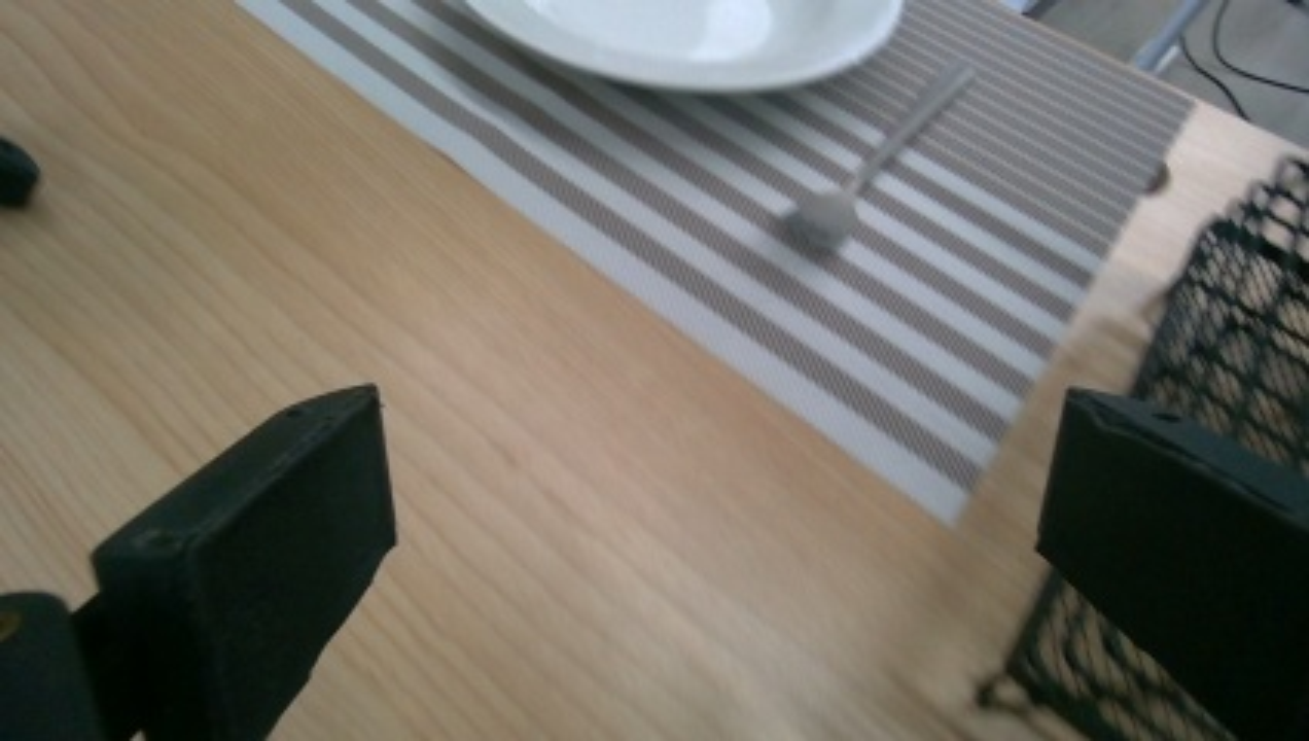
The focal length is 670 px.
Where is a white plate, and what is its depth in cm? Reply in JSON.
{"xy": [714, 38], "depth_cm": 31.9}
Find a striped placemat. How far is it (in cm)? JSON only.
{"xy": [893, 334], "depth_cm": 24.1}
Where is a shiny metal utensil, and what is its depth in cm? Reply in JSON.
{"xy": [819, 220], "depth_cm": 26.5}
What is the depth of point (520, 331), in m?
0.225
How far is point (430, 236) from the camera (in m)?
0.242
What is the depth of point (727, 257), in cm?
25.2
